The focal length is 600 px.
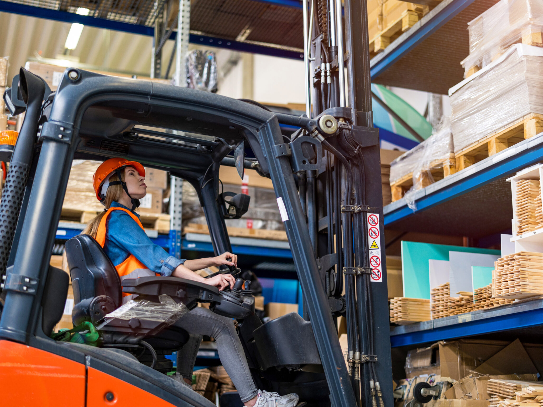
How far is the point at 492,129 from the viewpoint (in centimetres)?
439

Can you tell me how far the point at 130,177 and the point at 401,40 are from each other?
3.26 metres

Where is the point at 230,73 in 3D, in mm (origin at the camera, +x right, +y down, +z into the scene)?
(-1168, -3683, 17048)

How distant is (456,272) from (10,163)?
3445 millimetres

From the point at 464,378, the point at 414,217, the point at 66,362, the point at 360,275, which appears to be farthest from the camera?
the point at 414,217

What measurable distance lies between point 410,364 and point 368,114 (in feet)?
8.94

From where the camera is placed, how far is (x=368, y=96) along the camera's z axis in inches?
148

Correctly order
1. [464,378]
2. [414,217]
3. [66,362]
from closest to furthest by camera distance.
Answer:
1. [66,362]
2. [464,378]
3. [414,217]

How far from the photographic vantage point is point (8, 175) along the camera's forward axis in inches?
102

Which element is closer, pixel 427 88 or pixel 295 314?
pixel 295 314

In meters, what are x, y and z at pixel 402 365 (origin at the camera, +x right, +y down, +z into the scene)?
(1.30, 1.60, 5.95)

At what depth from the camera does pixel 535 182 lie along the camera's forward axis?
156 inches

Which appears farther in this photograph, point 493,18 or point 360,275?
point 493,18

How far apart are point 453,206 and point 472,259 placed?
61 cm

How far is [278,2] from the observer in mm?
7484

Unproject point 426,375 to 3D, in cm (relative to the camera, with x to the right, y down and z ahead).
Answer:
(126, 140, 487)

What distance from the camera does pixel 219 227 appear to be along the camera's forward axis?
3.89 m

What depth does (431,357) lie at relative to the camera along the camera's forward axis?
16.7 ft

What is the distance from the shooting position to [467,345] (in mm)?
4787

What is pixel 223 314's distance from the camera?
2.90m

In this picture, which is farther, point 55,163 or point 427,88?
point 427,88

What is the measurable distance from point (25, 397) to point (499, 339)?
159 inches

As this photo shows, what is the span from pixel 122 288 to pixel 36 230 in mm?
574
